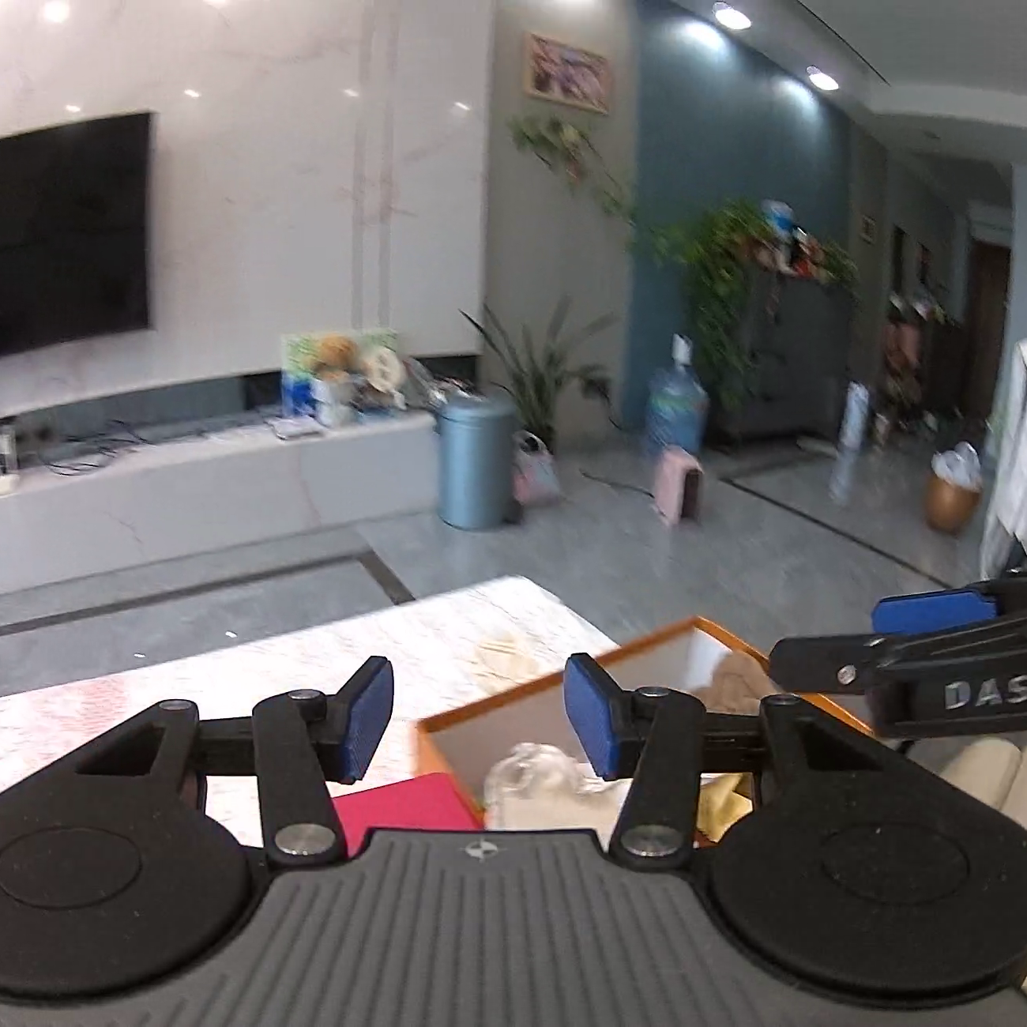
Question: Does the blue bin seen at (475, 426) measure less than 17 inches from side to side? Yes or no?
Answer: Yes.

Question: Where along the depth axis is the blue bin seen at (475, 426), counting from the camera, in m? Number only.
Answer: 1.757

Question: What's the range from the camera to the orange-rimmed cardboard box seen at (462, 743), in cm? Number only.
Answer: 40.8

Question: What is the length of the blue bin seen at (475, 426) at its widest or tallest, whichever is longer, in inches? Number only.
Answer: 16.5

